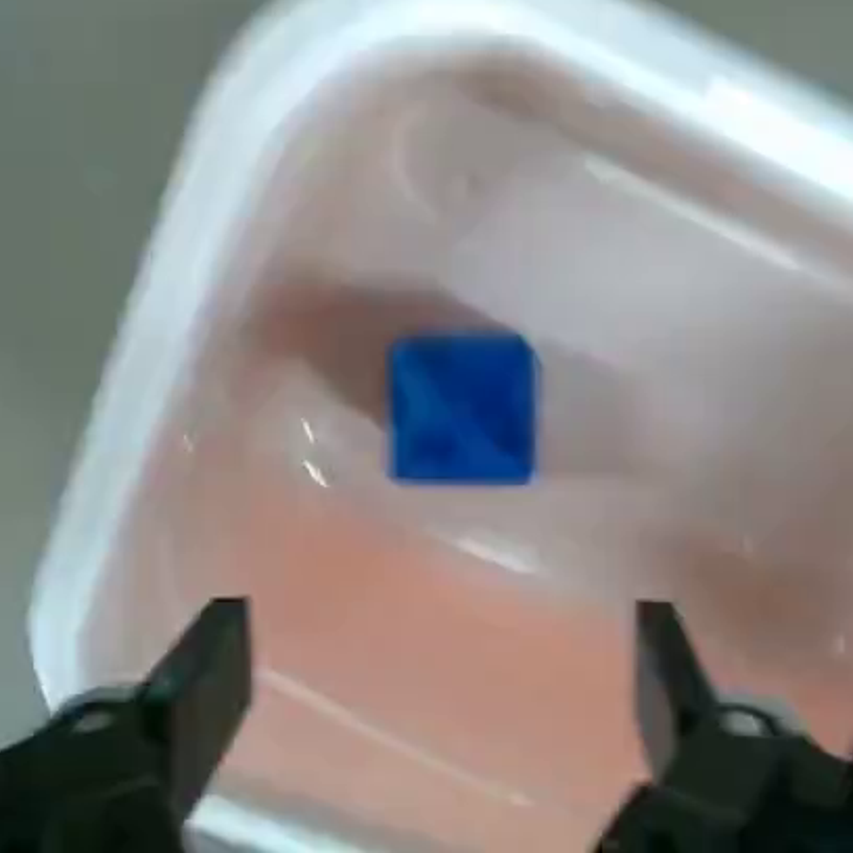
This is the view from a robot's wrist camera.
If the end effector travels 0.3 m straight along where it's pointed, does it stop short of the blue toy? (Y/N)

N

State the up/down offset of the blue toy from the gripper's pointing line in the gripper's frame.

0.014 m up

